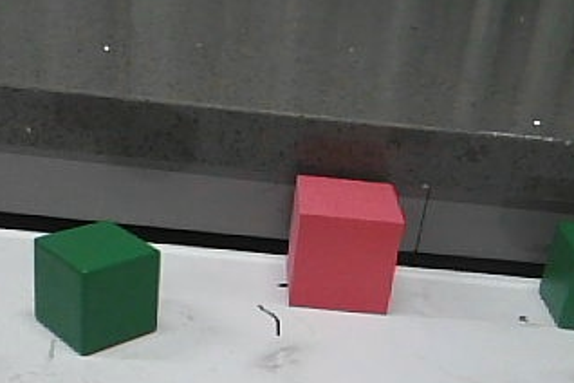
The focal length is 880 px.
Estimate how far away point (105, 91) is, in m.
0.543
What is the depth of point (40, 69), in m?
0.568
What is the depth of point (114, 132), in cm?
54.9
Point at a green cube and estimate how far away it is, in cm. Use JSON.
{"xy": [96, 275], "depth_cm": 43.6}
